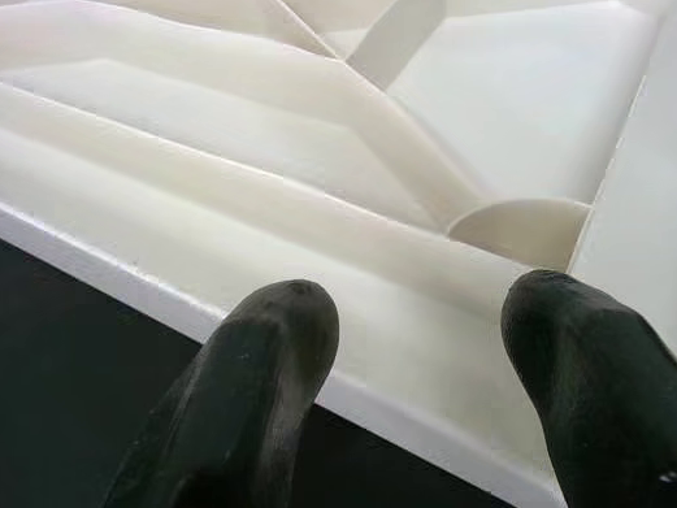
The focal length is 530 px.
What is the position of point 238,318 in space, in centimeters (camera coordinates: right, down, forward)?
(-1.4, 0.9, 7.9)

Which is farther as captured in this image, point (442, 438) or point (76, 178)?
point (76, 178)

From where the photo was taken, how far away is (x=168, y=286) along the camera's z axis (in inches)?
5.86

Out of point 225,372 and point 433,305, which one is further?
point 433,305

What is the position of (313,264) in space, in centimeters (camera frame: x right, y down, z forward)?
(-0.6, 0.3, 14.3)

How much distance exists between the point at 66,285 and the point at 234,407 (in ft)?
0.45

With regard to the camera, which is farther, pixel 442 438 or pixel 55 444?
pixel 55 444

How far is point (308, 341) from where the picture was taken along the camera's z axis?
0.09 meters

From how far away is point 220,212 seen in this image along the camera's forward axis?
16.2 cm

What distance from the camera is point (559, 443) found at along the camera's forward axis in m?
0.07

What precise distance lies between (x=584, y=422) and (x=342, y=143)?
12.4 centimetres

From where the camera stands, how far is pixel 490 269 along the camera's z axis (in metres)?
0.12

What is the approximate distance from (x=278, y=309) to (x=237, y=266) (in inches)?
2.74

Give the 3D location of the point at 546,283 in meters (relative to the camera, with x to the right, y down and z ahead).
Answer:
(0.035, 0.005, 0.089)

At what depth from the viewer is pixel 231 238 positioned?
6.11 inches

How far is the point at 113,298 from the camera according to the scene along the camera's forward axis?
0.17m

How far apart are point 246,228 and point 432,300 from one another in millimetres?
60

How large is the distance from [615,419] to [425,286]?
71 millimetres

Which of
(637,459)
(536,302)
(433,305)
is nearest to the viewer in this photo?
(637,459)

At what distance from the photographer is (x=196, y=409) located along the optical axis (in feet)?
0.20

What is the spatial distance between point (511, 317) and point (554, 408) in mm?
21

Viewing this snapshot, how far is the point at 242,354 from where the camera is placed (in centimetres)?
6.9

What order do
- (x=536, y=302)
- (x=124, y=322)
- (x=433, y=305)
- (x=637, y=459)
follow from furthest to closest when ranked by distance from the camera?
1. (x=124, y=322)
2. (x=433, y=305)
3. (x=536, y=302)
4. (x=637, y=459)
